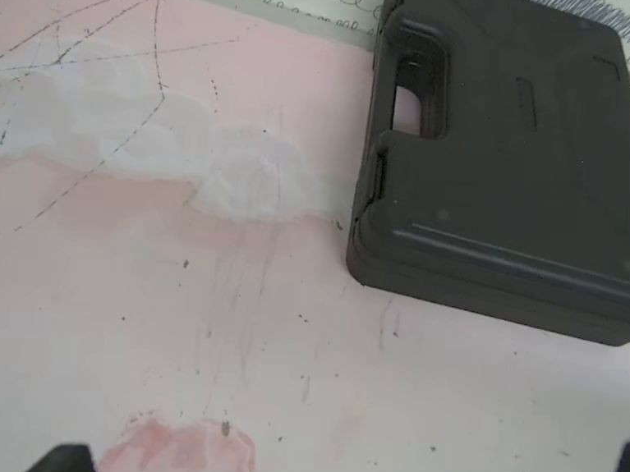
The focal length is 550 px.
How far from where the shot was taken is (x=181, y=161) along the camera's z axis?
0.354 m

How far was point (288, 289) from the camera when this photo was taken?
0.329 metres

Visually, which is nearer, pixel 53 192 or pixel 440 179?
pixel 440 179

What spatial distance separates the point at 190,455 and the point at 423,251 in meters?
0.146

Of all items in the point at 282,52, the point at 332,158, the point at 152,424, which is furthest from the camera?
the point at 282,52

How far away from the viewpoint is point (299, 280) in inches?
13.08

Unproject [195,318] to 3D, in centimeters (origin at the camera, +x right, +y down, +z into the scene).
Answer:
(-6.3, 4.0, 31.2)

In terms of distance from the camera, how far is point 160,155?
1.158ft

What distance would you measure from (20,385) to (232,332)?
100mm

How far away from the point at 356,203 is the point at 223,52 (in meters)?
0.161

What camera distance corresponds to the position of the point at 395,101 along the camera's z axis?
0.354 metres

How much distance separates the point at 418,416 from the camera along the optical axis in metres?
0.310

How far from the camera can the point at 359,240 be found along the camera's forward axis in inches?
11.97

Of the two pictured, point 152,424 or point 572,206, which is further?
point 572,206

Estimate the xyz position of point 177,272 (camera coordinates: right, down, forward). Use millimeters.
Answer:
(-76, 17, 322)

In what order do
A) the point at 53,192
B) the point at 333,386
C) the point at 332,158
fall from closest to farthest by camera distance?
1. the point at 333,386
2. the point at 53,192
3. the point at 332,158

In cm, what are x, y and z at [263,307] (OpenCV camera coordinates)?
(-2.8, 3.6, 32.2)

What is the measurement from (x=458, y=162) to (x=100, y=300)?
0.207 meters

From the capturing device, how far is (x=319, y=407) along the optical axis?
304 mm

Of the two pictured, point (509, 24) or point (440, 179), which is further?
point (509, 24)

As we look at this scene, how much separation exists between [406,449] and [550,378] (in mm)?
101

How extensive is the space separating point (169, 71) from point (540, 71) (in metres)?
0.257

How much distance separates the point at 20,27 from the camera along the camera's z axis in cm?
37.6
